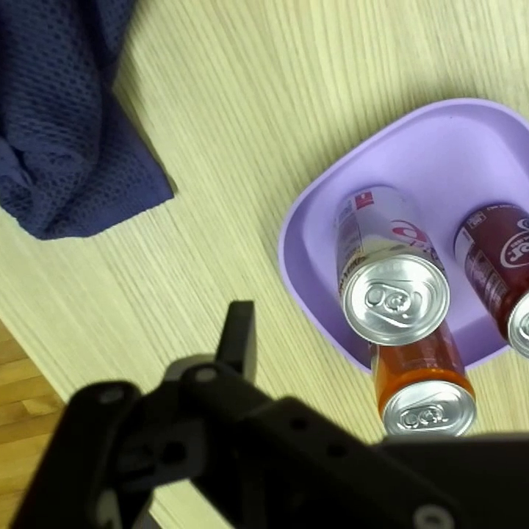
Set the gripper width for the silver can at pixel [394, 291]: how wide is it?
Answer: Roughly 5.0cm
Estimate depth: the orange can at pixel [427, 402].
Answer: Roughly 29.8cm
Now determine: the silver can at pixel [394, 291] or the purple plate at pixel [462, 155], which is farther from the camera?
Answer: The purple plate
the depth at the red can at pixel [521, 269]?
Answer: Roughly 28.6cm
